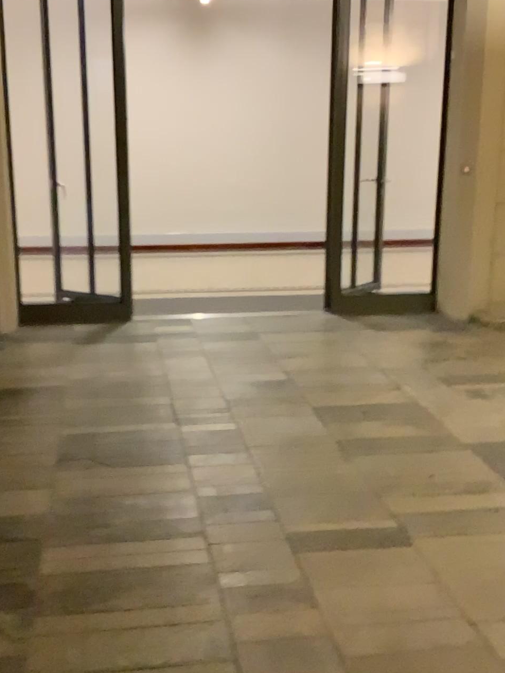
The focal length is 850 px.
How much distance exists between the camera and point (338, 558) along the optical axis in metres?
3.08

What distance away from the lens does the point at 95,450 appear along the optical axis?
4.01m

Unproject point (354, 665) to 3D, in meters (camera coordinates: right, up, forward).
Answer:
(0.29, -0.94, 2.47)

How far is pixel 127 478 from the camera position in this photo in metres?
3.71

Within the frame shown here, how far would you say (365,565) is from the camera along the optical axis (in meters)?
3.03

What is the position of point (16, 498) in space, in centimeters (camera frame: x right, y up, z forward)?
(-97, -67, 349)

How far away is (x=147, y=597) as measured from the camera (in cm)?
280

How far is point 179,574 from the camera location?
294 cm

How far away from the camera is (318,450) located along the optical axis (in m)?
4.07

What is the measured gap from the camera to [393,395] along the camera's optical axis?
493cm

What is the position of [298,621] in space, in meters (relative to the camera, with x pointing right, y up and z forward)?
(0.14, -0.89, 2.68)

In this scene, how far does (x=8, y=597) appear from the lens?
2775 mm
